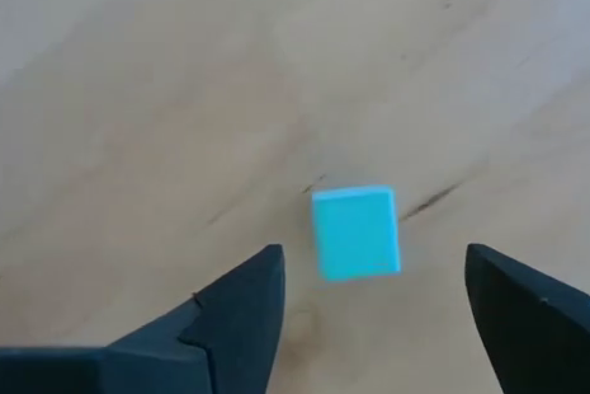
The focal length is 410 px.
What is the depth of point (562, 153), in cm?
18.3
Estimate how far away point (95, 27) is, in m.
0.156
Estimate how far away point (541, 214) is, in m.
0.185
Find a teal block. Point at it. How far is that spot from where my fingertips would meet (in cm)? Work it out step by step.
Where the fingertips would meet: pixel (369, 265), depth ≈ 11.0 cm
Teal block: pixel (354, 210), depth ≈ 15.0 cm
Forward = object depth - fingertip depth = 15.0 - 11.0 = 4.0 cm
Right of the fingertips ≈ -0.2 cm
Down from the fingertips ≈ -1.3 cm
Total distance = √(forward² + right² + down²) = √(4.0² + (-0.2)² + (-1.3)²) = 4.2 cm
